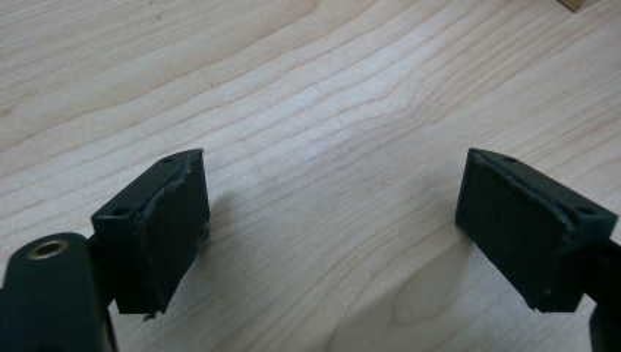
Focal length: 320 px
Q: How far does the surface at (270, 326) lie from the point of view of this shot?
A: The range from the camera to the surface at (270, 326) is 87mm.
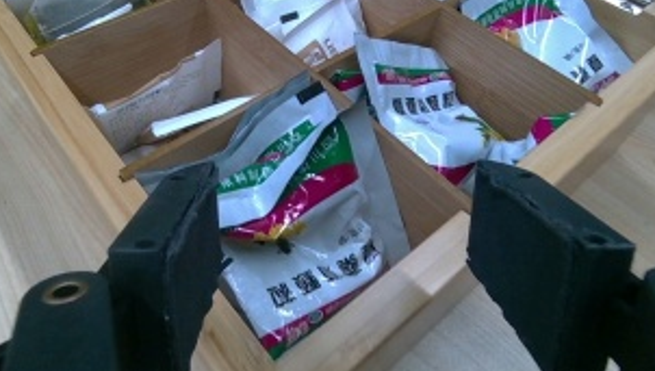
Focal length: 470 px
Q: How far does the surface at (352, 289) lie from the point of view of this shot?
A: The range from the camera to the surface at (352, 289) is 146mm.
